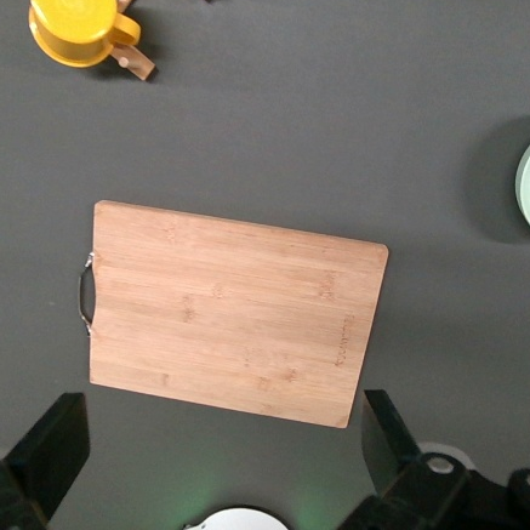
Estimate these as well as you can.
Give me the fingertip distance to the wooden cutting board located at (229, 314).
[A] 125 cm [B] 39 cm [C] 57 cm [D] 85 cm
[B]
